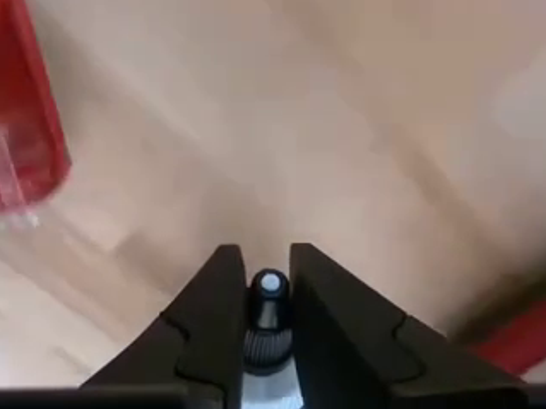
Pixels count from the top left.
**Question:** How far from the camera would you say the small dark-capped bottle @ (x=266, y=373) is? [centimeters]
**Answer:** Roughly 10.3 cm.

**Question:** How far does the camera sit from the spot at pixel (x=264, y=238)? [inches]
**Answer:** Depth: 6.3 in.

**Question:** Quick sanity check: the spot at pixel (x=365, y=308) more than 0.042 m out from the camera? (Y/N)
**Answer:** Y.

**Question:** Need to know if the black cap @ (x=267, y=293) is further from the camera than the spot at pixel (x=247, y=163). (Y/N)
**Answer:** N.

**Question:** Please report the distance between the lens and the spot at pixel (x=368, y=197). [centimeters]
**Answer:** About 15.4 cm.

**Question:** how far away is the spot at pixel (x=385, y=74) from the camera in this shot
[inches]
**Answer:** Maybe 5.3 in.

